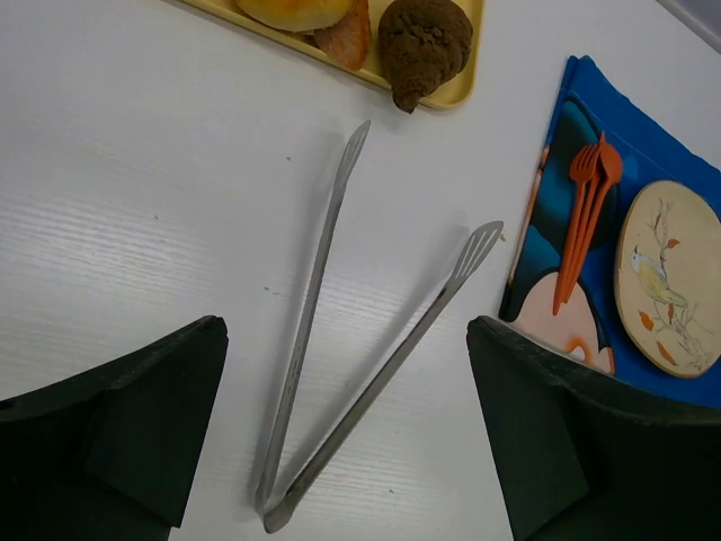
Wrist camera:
From the lens, the spot at pixel (5, 308) is about 0.237 m away.
The camera is separated from the spot at pixel (608, 191) by 0.442 m.
Taking the spot at pixel (407, 275) as the reference, the spot at pixel (504, 63) is farther away by 0.061 m.
